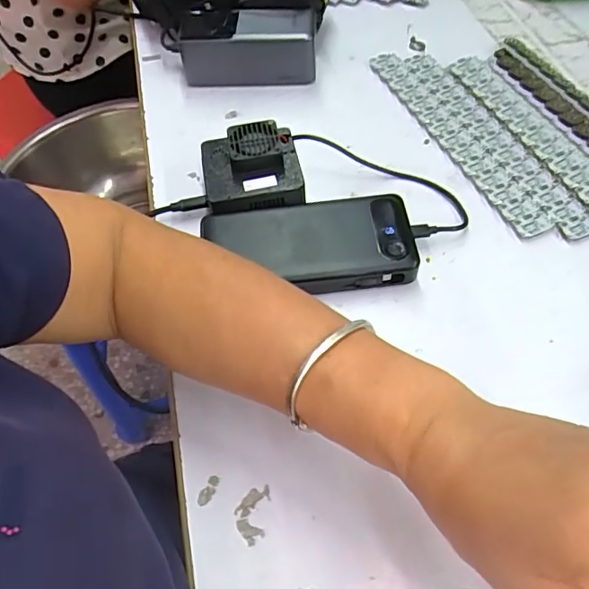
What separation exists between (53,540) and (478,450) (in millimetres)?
162

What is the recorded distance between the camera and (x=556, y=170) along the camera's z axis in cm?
42.5

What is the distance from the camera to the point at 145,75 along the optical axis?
548mm

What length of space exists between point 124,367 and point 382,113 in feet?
2.991

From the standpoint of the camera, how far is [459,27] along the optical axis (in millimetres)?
550

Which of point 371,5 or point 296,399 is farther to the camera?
point 371,5

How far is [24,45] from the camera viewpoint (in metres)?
0.748

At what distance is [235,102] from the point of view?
508 mm

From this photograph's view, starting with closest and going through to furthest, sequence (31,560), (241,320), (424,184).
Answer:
(31,560) < (241,320) < (424,184)

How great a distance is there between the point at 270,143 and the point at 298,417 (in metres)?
0.238

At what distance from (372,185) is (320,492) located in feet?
0.844

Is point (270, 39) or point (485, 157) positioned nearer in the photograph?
point (485, 157)

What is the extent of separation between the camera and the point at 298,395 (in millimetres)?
243

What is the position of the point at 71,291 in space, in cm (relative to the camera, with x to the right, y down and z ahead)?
(-10.7, -0.2, 24.2)

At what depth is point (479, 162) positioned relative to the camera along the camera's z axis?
437 millimetres

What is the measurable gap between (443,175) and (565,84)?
0.165 m

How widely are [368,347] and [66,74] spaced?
2.516 ft

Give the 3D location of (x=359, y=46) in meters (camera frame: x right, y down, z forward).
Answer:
(0.071, -0.269, 0.548)

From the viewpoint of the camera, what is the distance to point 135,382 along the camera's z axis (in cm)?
118.4

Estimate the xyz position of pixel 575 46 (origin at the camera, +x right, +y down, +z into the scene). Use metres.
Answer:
(0.296, -0.261, 0.531)

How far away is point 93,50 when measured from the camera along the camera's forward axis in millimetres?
793

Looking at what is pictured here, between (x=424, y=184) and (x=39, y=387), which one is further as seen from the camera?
(x=424, y=184)

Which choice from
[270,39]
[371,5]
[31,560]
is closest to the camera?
[31,560]
